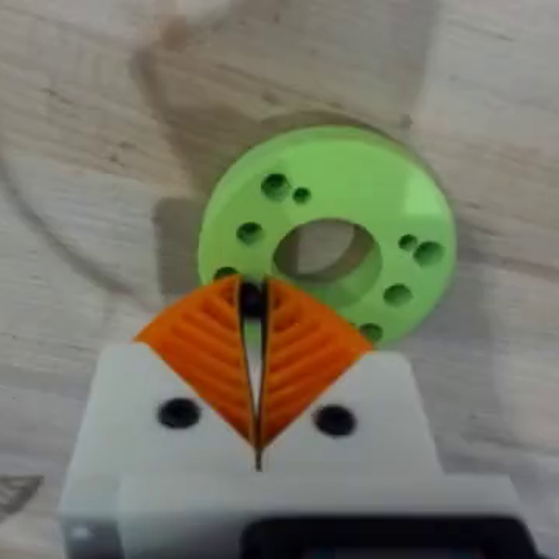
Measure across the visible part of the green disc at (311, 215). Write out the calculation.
True size ≈ 8.7 cm
Opposite edges: (219, 183), (453, 265)
Size in the image = √((453 − 219)² + (265 − 183)²) = 248 px
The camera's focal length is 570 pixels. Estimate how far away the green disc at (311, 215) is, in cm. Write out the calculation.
Depth = focal length × true size / size in the image = 570 × 8.7 / 248 = 20.0 cm
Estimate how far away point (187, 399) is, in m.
0.145
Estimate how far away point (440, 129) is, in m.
0.193
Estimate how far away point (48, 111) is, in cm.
19.1
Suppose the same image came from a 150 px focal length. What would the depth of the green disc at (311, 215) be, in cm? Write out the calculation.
Depth = focal length × true size / size in the image = 150 × 8.7 / 248 = 5.3 cm
